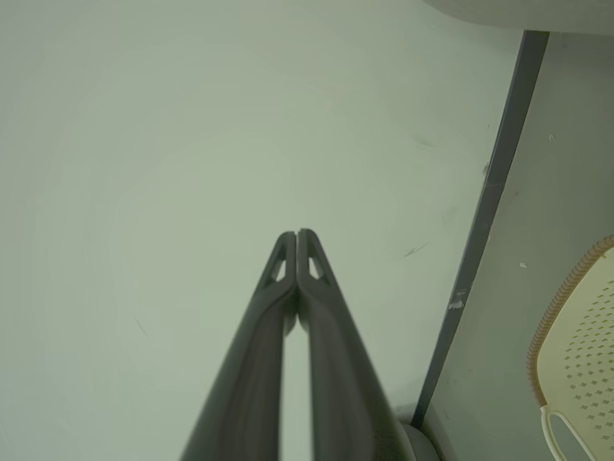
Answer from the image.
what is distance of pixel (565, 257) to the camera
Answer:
about 20 inches
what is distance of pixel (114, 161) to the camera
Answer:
about 19 inches
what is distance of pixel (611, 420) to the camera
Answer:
about 16 inches
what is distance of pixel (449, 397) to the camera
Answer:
about 34 inches
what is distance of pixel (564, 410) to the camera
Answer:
about 17 inches
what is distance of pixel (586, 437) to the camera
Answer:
about 16 inches
